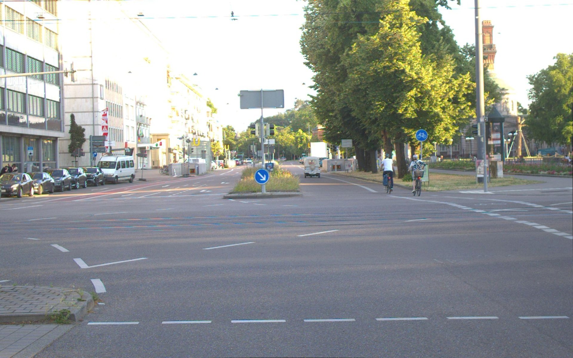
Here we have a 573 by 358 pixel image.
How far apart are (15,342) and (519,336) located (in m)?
4.45

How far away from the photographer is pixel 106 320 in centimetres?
1020

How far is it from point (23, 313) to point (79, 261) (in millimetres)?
6072

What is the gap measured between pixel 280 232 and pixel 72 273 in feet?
23.2

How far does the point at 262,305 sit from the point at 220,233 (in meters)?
9.57

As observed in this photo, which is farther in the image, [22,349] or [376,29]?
[376,29]

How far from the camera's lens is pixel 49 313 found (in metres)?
9.97

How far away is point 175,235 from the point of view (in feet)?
67.8

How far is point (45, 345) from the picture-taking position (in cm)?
882

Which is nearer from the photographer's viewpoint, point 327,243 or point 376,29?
point 327,243

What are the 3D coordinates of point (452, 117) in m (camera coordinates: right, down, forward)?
(9.39, -3.18, 57.19)

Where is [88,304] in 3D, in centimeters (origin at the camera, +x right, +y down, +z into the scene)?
(-203, 133, 1060)

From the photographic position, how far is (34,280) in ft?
45.1

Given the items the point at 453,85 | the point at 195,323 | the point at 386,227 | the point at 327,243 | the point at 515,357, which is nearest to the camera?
the point at 515,357

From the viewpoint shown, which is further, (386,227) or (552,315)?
(386,227)

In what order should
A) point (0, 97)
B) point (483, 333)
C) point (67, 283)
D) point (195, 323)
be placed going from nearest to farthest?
point (483, 333)
point (195, 323)
point (67, 283)
point (0, 97)

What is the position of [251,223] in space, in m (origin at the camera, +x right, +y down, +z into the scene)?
(-0.78, 1.13, 24.20)

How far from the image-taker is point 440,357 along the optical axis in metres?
8.16

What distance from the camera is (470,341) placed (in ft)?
29.3

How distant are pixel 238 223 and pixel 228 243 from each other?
18.8 feet

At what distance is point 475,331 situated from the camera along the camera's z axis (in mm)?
9394

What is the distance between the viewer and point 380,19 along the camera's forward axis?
67.8m

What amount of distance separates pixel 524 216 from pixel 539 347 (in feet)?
51.1
